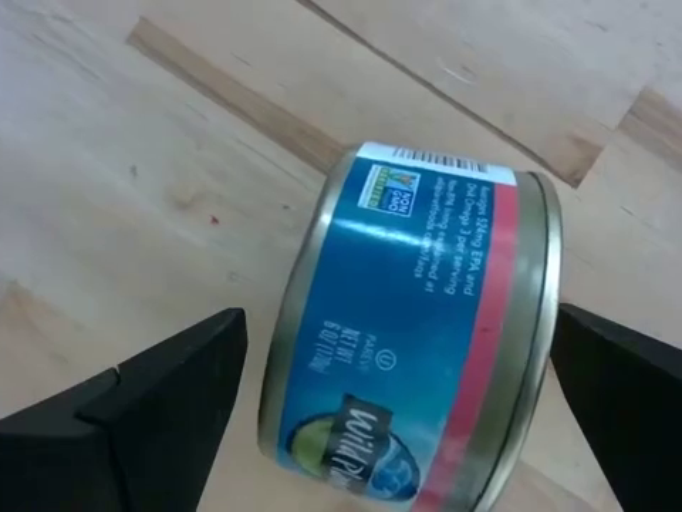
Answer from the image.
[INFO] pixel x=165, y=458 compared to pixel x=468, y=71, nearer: pixel x=165, y=458
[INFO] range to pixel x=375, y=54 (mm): 155
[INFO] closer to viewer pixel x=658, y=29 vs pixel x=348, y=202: pixel x=348, y=202
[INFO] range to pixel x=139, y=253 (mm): 160
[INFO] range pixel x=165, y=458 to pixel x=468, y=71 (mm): 142
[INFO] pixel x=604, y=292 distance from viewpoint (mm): 154
